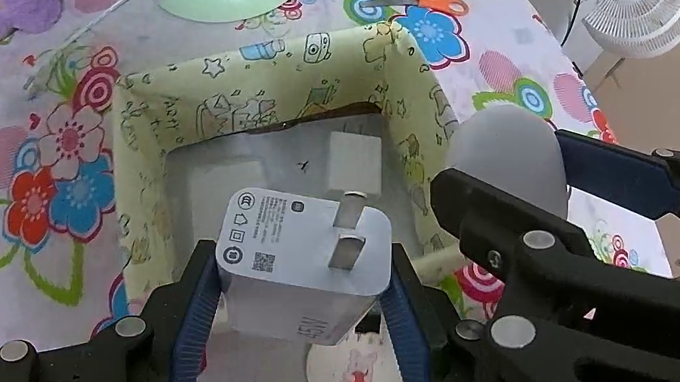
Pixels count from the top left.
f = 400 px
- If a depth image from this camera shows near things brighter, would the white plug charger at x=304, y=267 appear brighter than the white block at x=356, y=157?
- Yes
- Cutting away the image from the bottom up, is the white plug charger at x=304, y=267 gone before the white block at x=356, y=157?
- Yes
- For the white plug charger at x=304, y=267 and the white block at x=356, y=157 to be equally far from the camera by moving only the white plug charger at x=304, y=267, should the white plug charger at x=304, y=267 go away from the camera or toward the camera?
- Away from the camera
